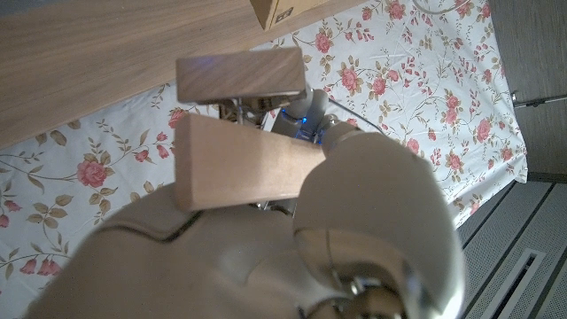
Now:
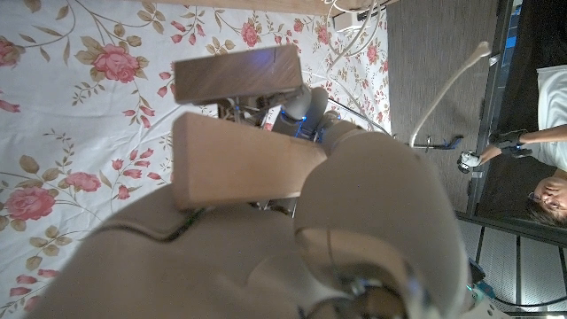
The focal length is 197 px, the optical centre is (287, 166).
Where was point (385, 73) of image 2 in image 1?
[487, 19]
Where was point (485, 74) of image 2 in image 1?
out of view
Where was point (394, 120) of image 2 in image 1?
[511, 74]
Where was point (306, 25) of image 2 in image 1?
[375, 9]
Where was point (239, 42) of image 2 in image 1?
[314, 52]
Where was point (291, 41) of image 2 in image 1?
[362, 31]
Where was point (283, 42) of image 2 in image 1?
[354, 36]
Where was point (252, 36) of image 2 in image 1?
[325, 43]
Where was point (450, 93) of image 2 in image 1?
out of view
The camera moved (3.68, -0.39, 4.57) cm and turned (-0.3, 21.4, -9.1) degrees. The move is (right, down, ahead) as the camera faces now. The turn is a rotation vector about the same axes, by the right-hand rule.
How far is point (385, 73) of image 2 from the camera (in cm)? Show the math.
In image 1: (487, 19)
Lens distortion: small, but non-square pixels can throw off triangulation
Estimated depth: about 94.4 cm
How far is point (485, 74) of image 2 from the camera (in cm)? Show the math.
In image 1: out of view, so can't triangulate
Estimated depth: about 141.6 cm
